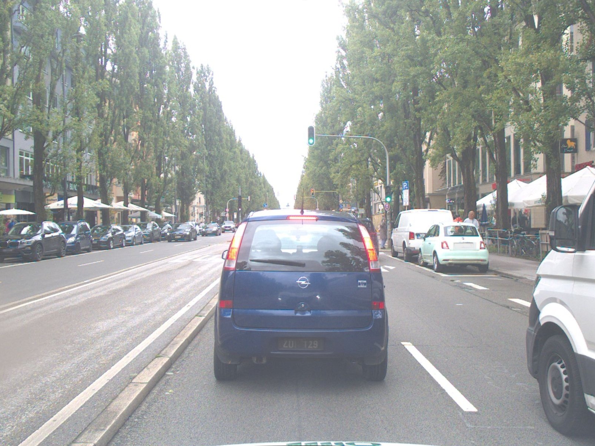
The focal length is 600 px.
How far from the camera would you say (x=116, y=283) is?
1377cm

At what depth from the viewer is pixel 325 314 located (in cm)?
531

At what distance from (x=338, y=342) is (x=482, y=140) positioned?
2548 centimetres

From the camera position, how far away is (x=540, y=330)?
4.90m

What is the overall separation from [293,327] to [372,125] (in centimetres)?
4800

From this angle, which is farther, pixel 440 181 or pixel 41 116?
pixel 440 181

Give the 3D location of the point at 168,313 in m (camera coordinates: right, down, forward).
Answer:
(-1.98, 1.32, 9.24)

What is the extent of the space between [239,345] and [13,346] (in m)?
3.05

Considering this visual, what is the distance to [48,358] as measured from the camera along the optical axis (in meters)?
6.18

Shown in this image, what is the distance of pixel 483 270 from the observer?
18312mm

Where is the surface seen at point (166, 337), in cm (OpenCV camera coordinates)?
(-160, 133, 732)

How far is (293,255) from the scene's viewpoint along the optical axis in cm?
599

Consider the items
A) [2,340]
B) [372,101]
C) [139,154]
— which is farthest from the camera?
[139,154]

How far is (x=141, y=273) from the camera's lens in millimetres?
16306

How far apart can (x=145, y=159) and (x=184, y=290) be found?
5221cm

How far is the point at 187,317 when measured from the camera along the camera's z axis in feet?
29.2

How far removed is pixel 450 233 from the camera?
1832cm

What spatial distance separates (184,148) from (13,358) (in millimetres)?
71989

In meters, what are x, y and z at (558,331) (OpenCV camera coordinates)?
(2.07, 0.82, 4.76)

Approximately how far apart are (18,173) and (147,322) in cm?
4536

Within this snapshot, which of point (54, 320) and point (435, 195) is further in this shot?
point (435, 195)

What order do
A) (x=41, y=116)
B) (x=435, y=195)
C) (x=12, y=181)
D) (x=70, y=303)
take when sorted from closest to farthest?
(x=70, y=303) → (x=41, y=116) → (x=12, y=181) → (x=435, y=195)

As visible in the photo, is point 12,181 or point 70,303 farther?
point 12,181
